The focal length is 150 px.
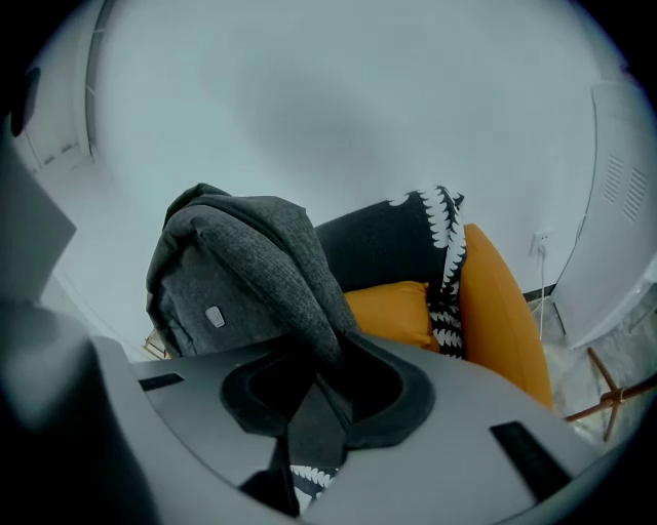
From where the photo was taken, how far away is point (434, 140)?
0.230m

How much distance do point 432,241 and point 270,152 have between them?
436 mm

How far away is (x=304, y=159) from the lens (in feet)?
1.082

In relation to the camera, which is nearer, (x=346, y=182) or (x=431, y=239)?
(x=431, y=239)

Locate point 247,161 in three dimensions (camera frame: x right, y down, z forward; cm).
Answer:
(-22.3, -26.9, 35.9)

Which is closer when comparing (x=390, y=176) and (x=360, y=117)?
(x=360, y=117)

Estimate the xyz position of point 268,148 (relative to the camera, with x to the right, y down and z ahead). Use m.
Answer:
(-0.151, -0.277, 0.326)

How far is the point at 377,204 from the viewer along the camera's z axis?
1.128 ft

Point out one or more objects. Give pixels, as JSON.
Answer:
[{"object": "grey shoulder strap", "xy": [269, 256]}, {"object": "backpack", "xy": [237, 278]}]

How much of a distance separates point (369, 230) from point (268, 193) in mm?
302

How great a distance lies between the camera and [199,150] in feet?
1.156

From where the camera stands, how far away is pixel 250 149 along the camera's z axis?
33.4cm

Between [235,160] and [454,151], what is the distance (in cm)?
54.5

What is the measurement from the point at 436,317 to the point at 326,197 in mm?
419

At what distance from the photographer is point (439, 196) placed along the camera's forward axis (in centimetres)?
26.3

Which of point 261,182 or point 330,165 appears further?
point 261,182

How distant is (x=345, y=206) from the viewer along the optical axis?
385 millimetres

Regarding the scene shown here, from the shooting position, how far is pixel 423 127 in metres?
0.221
